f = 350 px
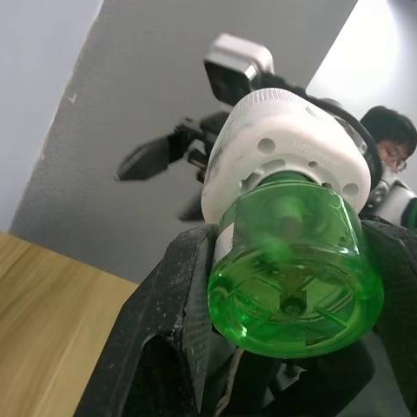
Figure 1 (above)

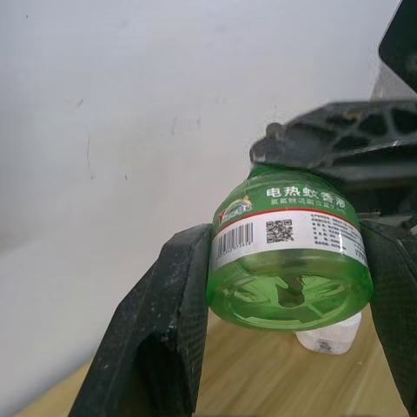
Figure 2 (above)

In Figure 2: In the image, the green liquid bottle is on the right.
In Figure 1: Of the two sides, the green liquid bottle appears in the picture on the right.
